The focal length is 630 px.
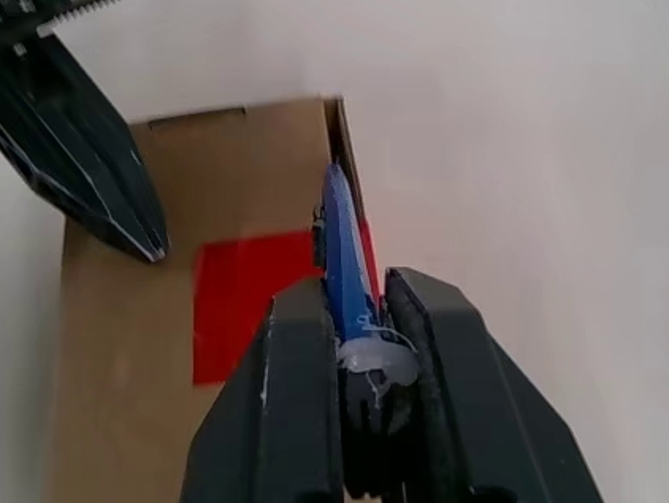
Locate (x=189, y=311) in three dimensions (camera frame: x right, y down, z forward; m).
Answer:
(-0.043, 0.018, 0.185)

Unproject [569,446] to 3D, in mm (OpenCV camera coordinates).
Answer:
(24, 20, 63)

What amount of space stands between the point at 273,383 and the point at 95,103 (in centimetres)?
14.3

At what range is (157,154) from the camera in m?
0.208

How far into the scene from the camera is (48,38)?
0.585ft

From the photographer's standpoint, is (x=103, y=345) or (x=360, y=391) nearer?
(x=360, y=391)

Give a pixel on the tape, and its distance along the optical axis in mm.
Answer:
[248, 300], 185 mm

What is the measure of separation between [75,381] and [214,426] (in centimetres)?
13.1

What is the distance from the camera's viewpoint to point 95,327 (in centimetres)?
18.4

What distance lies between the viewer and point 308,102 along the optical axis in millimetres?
216

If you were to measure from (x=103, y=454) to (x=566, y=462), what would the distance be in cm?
14.2

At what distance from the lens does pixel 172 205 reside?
0.200 meters

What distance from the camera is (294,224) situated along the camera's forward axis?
0.642ft

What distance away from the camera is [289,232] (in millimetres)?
195

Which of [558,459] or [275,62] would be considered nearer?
[558,459]

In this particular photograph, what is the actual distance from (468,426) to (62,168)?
0.147 meters

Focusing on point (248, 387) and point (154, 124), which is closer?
point (248, 387)

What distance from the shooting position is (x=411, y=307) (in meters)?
0.084
